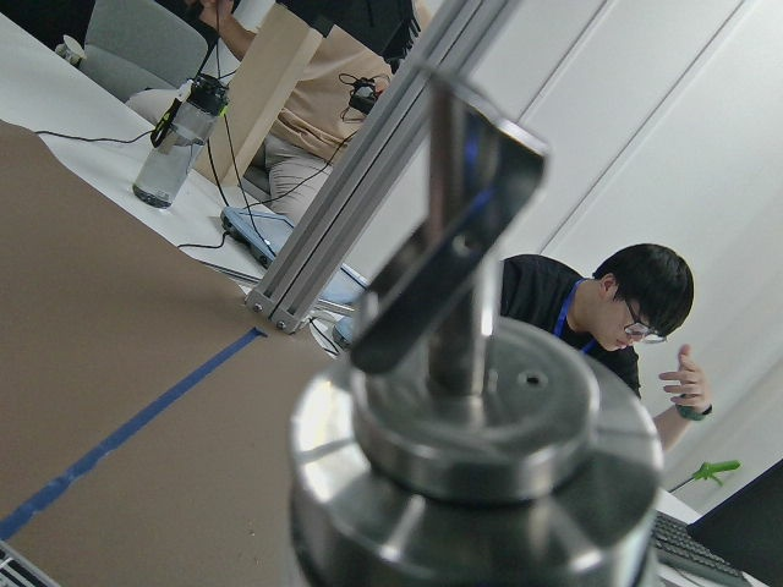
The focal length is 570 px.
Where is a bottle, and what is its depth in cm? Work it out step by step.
Location: (180, 135)
Opposite edges: (144, 201), (213, 77)
Span in the image = √((213 − 144)² + (201 − 77)²) = 142 px
Physical span ≈ 24.1 cm
Depth = focal length × physical span ÷ span in the image = 570 × 24.1 ÷ 142 = 96.7 cm
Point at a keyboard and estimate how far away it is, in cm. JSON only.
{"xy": [678, 550], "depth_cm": 102.1}
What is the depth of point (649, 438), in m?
0.144
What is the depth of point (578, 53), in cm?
226.0
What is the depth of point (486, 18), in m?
0.525
